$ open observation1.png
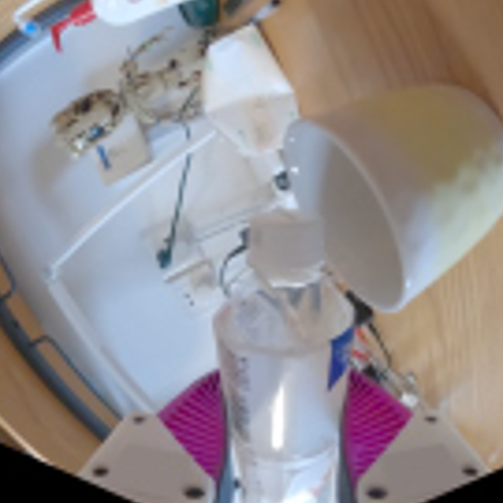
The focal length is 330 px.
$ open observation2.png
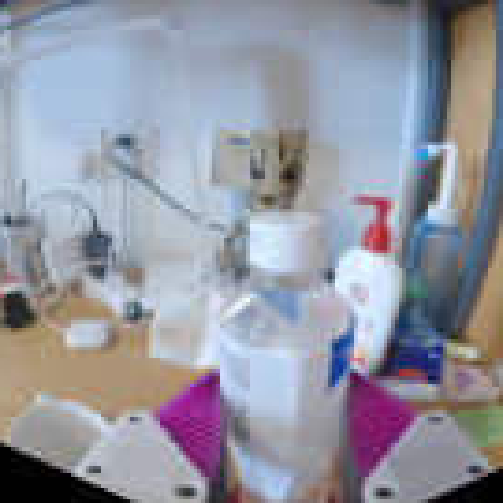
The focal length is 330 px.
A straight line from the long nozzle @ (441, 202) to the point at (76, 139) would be 60.8 cm long.
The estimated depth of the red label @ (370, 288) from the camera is 32.2 cm.
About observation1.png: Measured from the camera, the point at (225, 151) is 57.3 cm away.
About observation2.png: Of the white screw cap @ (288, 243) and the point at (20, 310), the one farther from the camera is the point at (20, 310).
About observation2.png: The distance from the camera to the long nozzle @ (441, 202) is 36.5 cm.
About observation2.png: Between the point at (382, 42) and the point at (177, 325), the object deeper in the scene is the point at (382, 42).
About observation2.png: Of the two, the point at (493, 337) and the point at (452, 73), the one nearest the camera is the point at (493, 337).
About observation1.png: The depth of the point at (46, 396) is 44.2 cm.
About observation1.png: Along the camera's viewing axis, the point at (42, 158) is 49.3 cm out.
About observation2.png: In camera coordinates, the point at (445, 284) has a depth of 38.2 cm.
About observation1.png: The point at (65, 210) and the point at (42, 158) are 11.0 cm apart.
